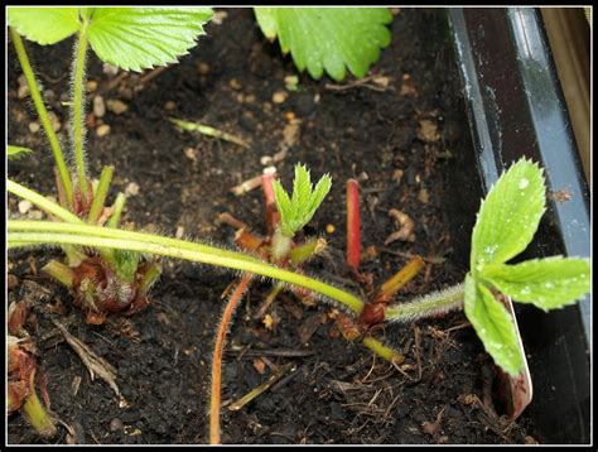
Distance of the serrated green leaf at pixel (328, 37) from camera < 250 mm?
no
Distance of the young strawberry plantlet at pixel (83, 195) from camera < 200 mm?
no
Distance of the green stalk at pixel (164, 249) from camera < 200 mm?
no
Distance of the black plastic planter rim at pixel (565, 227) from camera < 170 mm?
no
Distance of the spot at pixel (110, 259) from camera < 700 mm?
yes
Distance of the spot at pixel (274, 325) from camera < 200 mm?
no
